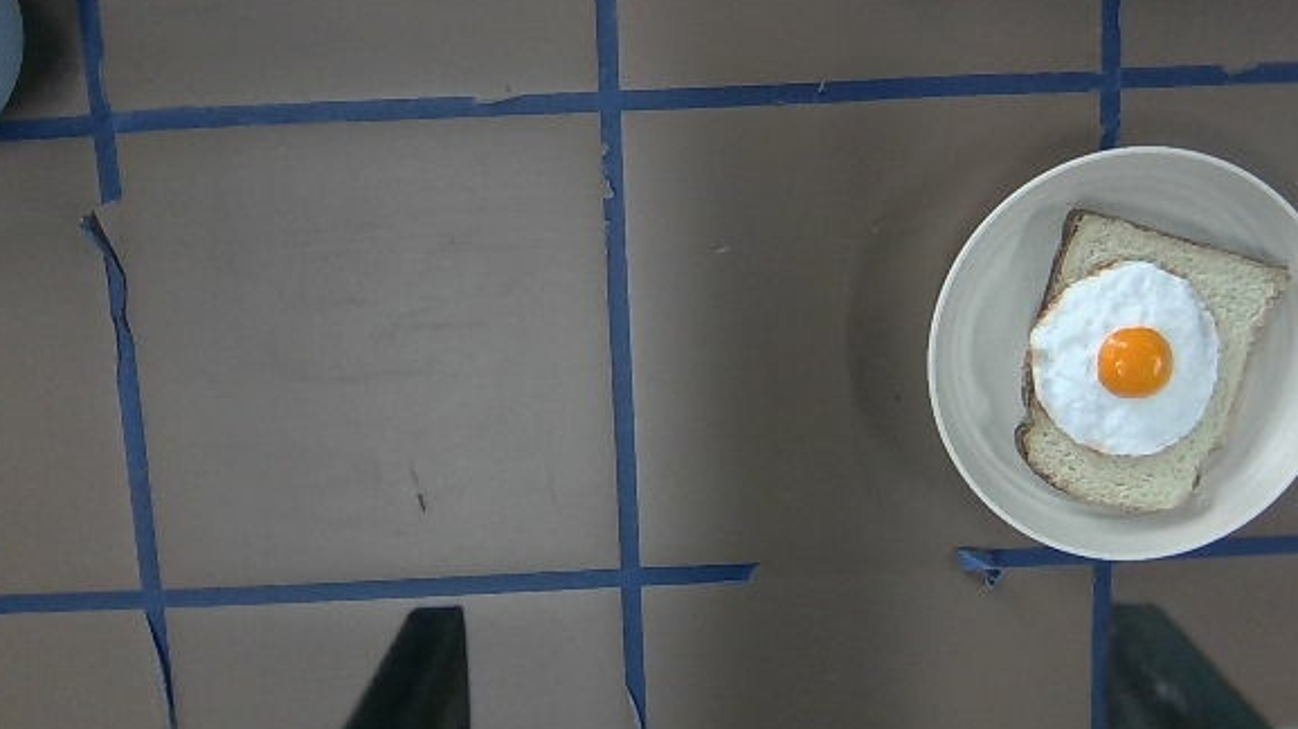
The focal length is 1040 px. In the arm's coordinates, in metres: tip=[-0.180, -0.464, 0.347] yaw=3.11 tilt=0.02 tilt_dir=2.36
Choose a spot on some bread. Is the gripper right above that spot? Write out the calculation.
Bread: pixel (1236, 286)
Spot straight below the gripper: (708, 288)
Error right in the image ≈ 0.251 m
Error up in the image ≈ 0.001 m
Image right, in the arm's axes = (cos(yaw), sin(yaw)) = (cos(3.11), sin(3.11)) = (-1.000, 0.032)
Image up, in the arm's axes = (-sin(yaw), cos(yaw)) = (-0.032, -1.000)
Move = error right · image right + error up · image up = 0.251 · (-1.000, 0.032) + 0.001 · (-0.032, -1.000) = (-0.251, 0.007) m
Target = tip + move = (-0.180, -0.464) + (-0.251, 0.007) = (-0.431, -0.457) m
Length of the move = √((-0.251)² + 0.007²) = 0.251 m
Lined up (within 0.02 m)? 0.251 ≥ 0.02, so no
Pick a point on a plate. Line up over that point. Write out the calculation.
Plate: pixel (1179, 192)
Spot straight below the gripper: (708, 288)
Error right in the image ≈ 0.225 m
Error up in the image ≈ 0.045 m
Image right, in the arm's axes = (cos(yaw), sin(yaw)) = (cos(3.11), sin(3.11)) = (-1.000, 0.032)
Image up, in the arm's axes = (-sin(yaw), cos(yaw)) = (-0.032, -1.000)
Move = error right · image right + error up · image up = 0.225 · (-1.000, 0.032) + 0.045 · (-0.032, -1.000) = (-0.226, -0.038) m
Target = tip + move = (-0.180, -0.464) + (-0.226, -0.038) = (-0.406, -0.502) m
Length of the move = √((-0.226)² + (-0.038)²) = 0.229 m
Already lined up (within 0.02 m)? 0.229 ≥ 0.02, so no
